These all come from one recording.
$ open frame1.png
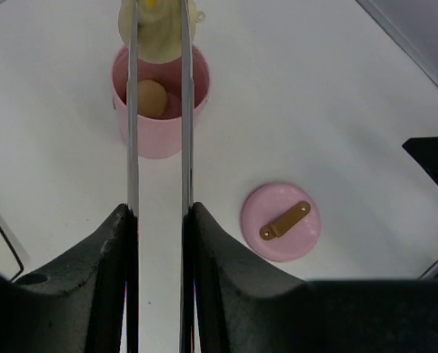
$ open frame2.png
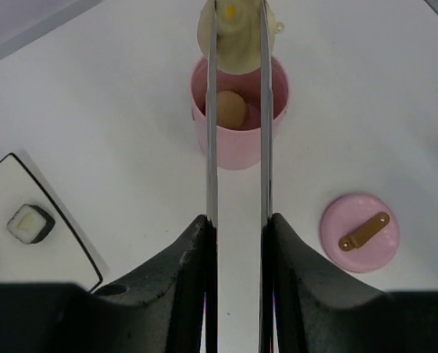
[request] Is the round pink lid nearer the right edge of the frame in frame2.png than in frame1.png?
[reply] Yes
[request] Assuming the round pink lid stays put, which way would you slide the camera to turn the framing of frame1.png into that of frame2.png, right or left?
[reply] Left
